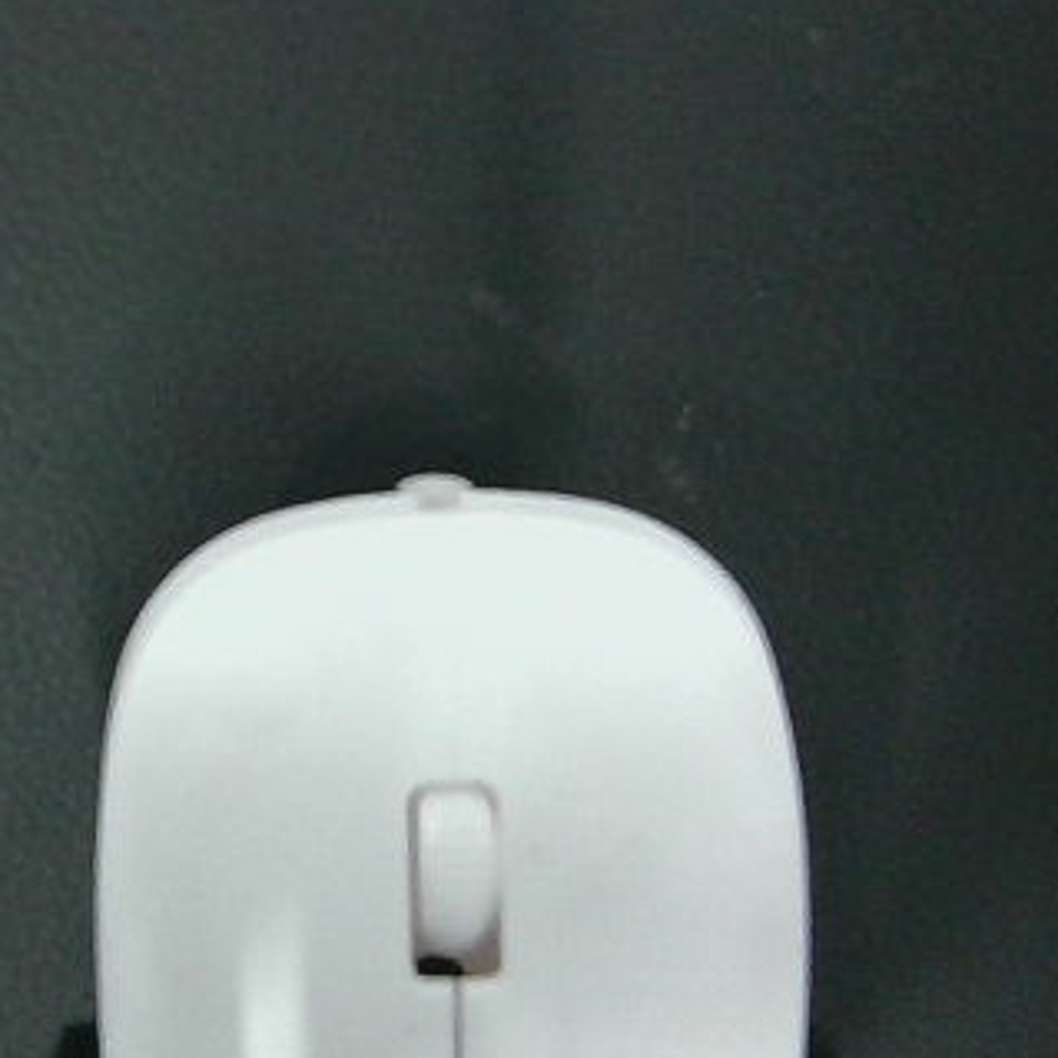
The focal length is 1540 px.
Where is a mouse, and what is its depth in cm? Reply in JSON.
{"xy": [456, 814], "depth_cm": 12.3}
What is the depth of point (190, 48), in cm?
12.8
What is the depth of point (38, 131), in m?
0.130
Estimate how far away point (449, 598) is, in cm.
12.1
